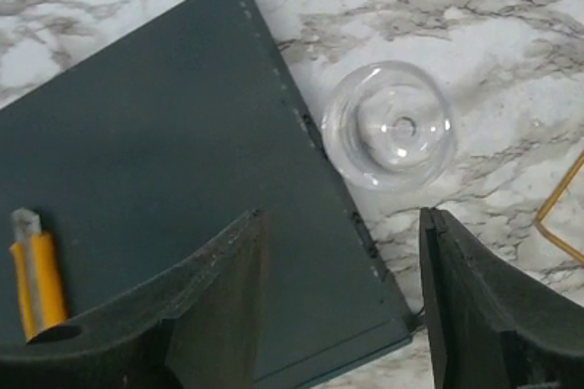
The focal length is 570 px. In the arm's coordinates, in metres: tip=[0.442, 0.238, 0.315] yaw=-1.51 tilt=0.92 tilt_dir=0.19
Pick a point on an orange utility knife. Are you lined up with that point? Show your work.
Orange utility knife: pixel (41, 303)
Where the gripper would land if lowered vertically: (428, 188)
Offset right in the picture ≈ -0.281 m
Offset up in the picture ≈ -0.081 m
Picture right, in the arm's axes = (cos(yaw), sin(yaw)) = (cos(-1.51), sin(-1.51)) = (0.061, -0.998)
Picture up, in the arm's axes = (-sin(yaw), cos(yaw)) = (0.998, 0.061)
Move = offset right × picture right + offset up × picture up = -0.281 × (0.061, -0.998) + (-0.081) × (0.998, 0.061) = (-0.098, 0.275) m
Goal = tip + move = (0.442, 0.238) + (-0.098, 0.275) = (0.344, 0.513) m
Length of the move = √((-0.098)² + 0.275²) = 0.292 m
Lined up (within 0.02 m)? 0.292 ≥ 0.02, so no
